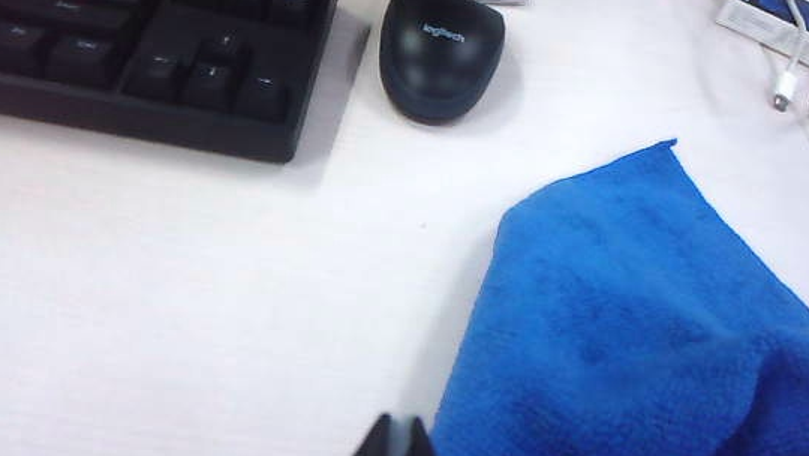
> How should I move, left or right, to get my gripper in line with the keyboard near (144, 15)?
left
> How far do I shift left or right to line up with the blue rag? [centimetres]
right: 5.6 cm
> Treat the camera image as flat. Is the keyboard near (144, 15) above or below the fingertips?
above
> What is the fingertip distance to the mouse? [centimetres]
24.3 cm
